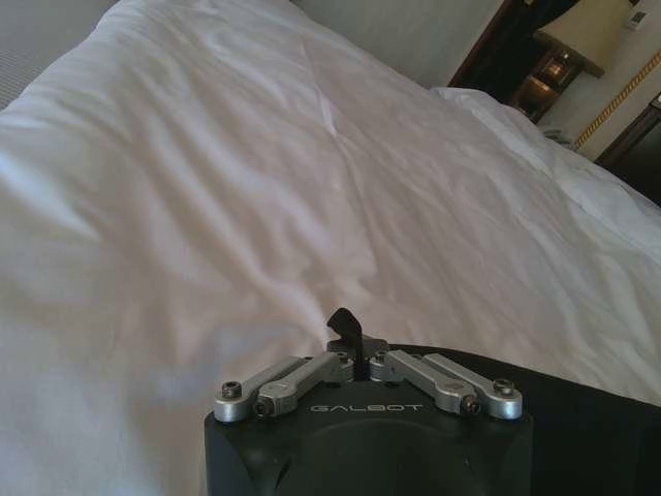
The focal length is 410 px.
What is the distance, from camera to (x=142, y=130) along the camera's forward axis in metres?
0.332

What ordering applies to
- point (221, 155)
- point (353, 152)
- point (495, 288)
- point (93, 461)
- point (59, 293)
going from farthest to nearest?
point (353, 152)
point (495, 288)
point (221, 155)
point (59, 293)
point (93, 461)

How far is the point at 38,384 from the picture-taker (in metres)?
0.155

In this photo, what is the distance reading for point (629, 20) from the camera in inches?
86.46

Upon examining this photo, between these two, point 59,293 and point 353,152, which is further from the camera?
point 353,152

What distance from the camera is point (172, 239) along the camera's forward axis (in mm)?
257

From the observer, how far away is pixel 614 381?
0.443 m

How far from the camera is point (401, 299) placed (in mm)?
325

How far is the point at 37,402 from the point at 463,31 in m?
3.800

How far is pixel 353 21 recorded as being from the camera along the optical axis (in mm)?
3067

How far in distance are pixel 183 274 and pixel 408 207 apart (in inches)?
11.74

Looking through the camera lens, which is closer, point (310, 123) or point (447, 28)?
point (310, 123)

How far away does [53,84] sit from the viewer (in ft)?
1.082

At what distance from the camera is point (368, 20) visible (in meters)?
3.080

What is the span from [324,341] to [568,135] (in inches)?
101.65

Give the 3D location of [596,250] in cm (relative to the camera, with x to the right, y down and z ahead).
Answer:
(52.4, -0.6, 80.6)

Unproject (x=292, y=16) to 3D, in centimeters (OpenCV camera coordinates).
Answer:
(-10.6, -62.2, 105.7)

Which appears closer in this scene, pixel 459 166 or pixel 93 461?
pixel 93 461

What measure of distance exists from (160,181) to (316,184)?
0.147m

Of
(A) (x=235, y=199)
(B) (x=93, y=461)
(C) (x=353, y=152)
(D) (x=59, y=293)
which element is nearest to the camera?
(B) (x=93, y=461)

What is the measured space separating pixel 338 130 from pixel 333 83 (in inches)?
9.04

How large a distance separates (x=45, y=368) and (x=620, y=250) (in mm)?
991

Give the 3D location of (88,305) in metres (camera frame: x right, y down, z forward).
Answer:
(-0.115, 0.024, 0.189)
